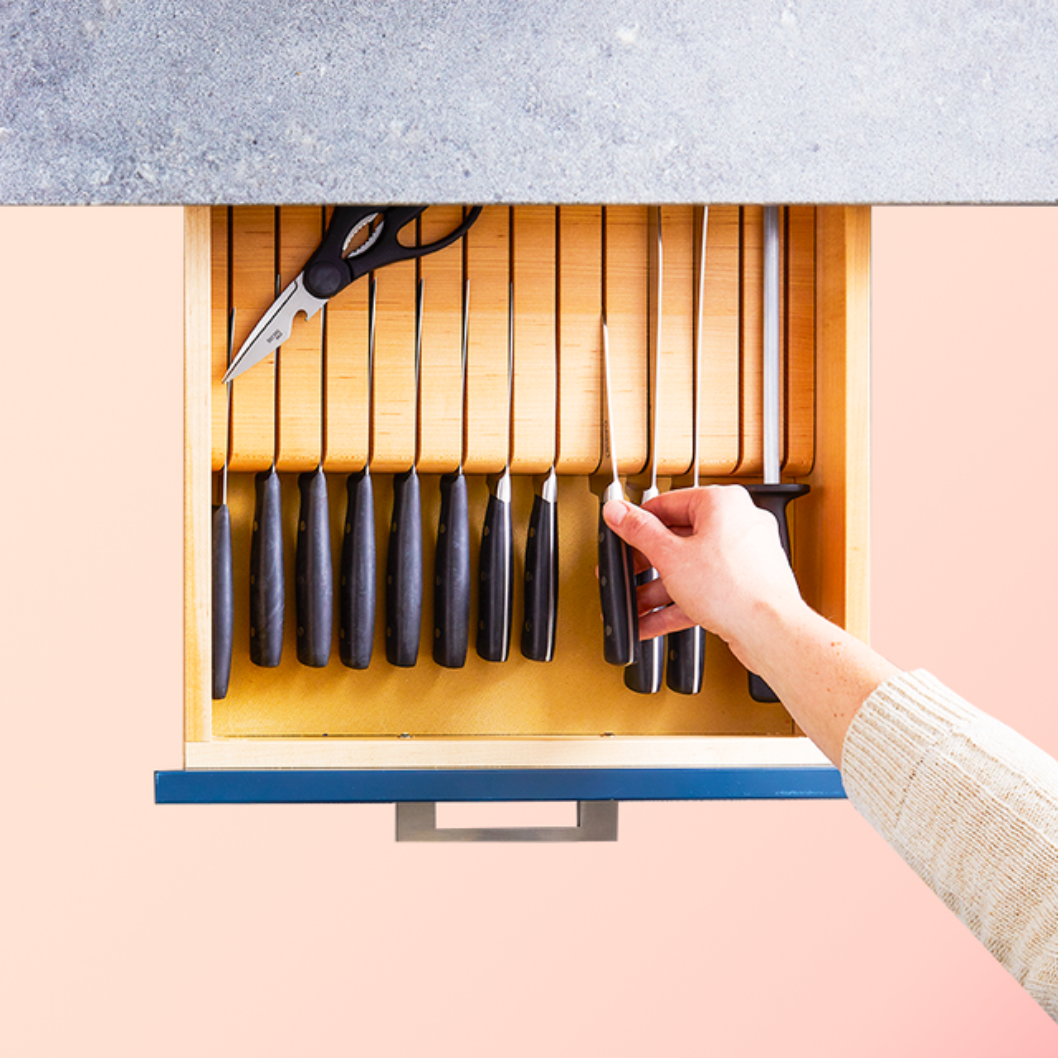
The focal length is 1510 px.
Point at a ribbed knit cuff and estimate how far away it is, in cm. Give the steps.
Position in the image: (896, 743)
Opposite edges: (858, 809), (934, 676)
Apparent size = √((934 − 858)² + (809 − 676)²) = 153 px
Actual size ≈ 7.7 cm
Depth = focal length × actual size ÷ apparent size = 1510 × 7.7 ÷ 153 = 76.0 cm
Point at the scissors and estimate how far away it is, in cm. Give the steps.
Position in the image: (339, 271)
Opposite edges: (223, 377), (478, 205)
Apparent size = √((478 − 223)² + (377 − 205)²) = 308 px
Actual size ≈ 19.5 cm
Depth = focal length × actual size ÷ apparent size = 1510 × 19.5 ÷ 308 = 95.6 cm
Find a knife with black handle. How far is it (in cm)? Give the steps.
Position in the image: (266, 572)
Opposite edges: (265, 667), (271, 467)
Apparent size = √((271 − 265)² + (667 − 467)²) = 200 px
Actual size ≈ 13.0 cm
Depth = focal length × actual size ÷ apparent size = 1510 × 13.0 ÷ 200 = 98.2 cm
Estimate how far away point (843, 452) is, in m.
0.972
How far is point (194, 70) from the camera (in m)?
0.821
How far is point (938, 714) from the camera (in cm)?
75.2
